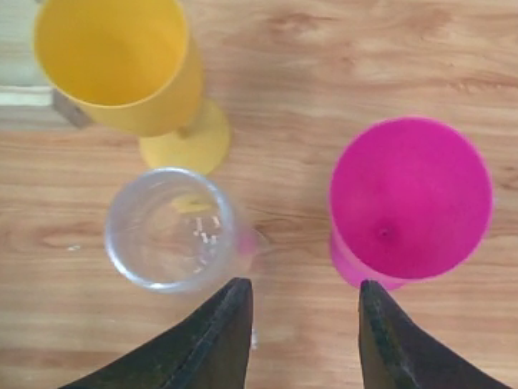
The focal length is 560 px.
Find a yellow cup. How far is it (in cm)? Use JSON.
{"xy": [113, 43], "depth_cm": 34.1}
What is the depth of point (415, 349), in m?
0.096
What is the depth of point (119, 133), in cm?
45.3
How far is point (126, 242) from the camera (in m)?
0.267
